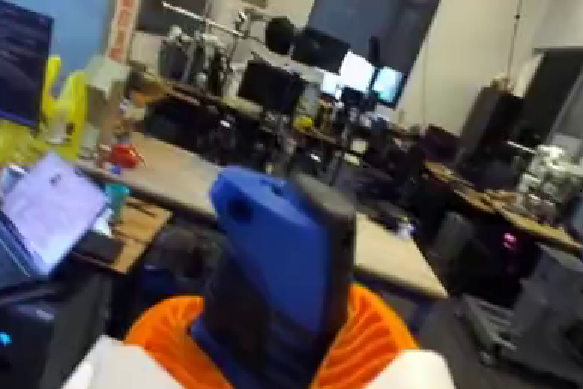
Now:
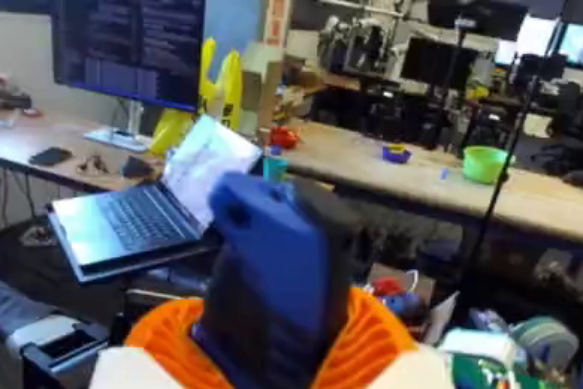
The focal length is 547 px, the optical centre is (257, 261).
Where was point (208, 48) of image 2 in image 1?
[53, 66]
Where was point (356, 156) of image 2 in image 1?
[194, 180]
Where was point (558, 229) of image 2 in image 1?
[359, 263]
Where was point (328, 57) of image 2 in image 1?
[168, 65]
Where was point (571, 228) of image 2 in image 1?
[370, 262]
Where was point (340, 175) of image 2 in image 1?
[178, 201]
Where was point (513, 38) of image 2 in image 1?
[336, 70]
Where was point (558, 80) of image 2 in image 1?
[371, 114]
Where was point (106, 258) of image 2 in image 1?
out of view
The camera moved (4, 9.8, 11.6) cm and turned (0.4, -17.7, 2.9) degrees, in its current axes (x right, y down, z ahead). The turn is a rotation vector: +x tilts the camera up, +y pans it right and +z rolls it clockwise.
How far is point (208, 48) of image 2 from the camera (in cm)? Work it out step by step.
Same point in image 1: (53, 66)
Lens distortion: small
With the camera's turn undone = (53, 66) rotated by (-0.4, 17.7, -2.9) degrees = (222, 88)
Shift in y = 88 - 48 = 40 px
Pixels from centre = 88 - 261 = -173 px
Depth = (focal length * move down - pixels from centre * move ahead) / shift = (547 * 9.8 - (-173) * 11.6) / 40 = (5360.6 - (-2006.8)) / 40 = 7367.4 / 40 = 184.2 cm
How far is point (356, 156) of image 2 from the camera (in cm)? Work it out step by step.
Same point in image 1: (194, 180)
Lens distortion: small
With the camera's turn undone = (194, 180) rotated by (-0.4, 17.7, -2.9) degrees = (361, 182)
Shift in y = 182 - 156 = 26 px
Pixels from centre = 182 - 261 = -79 px
Depth = (focal length * move down - pixels from centre * move ahead) / shift = (547 * 9.8 - (-79) * 11.6) / 26 = (5360.6 - (-916.4)) / 26 = 6277 / 26 = 241.4 cm
